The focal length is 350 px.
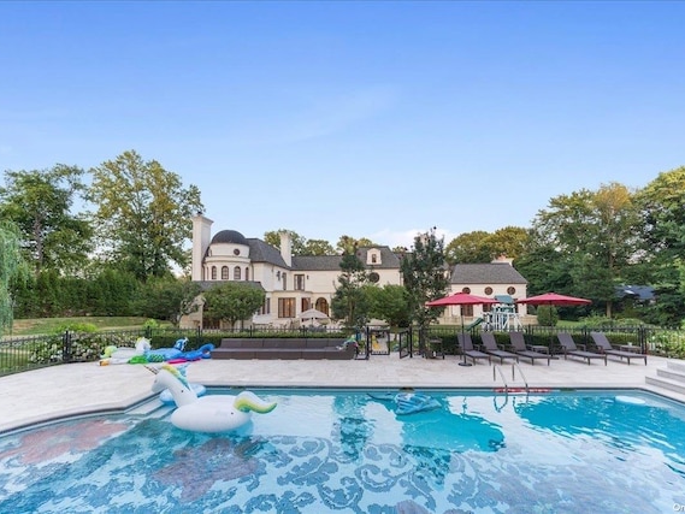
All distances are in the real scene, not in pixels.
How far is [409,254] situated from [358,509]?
456 inches

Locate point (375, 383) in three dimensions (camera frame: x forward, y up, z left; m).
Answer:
(9.47, -3.40, -0.89)

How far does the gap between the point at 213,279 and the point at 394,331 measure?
56.4 ft

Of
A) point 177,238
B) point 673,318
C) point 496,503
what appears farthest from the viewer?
point 177,238

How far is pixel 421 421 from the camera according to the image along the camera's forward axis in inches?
290

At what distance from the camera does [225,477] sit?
17.2 ft

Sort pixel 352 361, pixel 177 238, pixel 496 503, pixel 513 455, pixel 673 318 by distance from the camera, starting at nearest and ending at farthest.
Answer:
pixel 496 503, pixel 513 455, pixel 352 361, pixel 673 318, pixel 177 238

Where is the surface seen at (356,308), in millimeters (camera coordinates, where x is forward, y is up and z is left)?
(19216, -2825, -813)

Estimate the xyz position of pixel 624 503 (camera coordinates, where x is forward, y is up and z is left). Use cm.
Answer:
(429, -309, -353)

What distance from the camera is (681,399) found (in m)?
7.88

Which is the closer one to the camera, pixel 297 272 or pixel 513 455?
pixel 513 455

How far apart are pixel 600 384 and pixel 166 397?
10.9 m

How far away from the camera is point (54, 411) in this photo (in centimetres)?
741

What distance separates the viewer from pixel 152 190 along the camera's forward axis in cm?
3477

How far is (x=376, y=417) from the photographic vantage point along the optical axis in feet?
25.3

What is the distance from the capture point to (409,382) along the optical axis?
9507mm

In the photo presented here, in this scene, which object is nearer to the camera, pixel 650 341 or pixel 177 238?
pixel 650 341

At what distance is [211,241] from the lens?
32.3m

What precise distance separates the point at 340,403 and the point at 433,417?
7.56 feet

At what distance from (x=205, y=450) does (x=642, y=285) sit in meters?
36.4

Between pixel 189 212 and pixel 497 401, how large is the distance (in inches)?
1399

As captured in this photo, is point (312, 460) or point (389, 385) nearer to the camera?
point (312, 460)

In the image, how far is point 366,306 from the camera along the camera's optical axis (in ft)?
64.3
